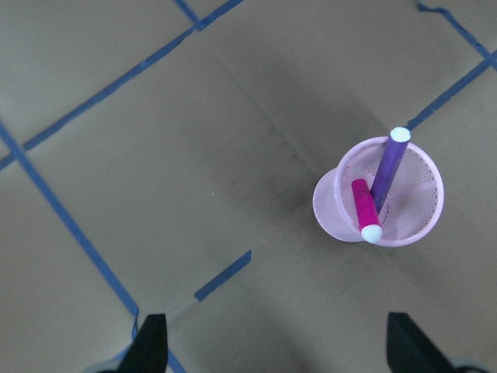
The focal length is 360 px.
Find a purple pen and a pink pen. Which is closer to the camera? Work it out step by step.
Purple pen: pixel (397, 141), depth ~ 24.2 cm
Pink pen: pixel (370, 227), depth ~ 27.8 cm
Depths: 24.2 < 27.8
Answer: purple pen
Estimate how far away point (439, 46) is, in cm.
42.5
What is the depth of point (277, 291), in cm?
37.5
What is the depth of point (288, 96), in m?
0.406
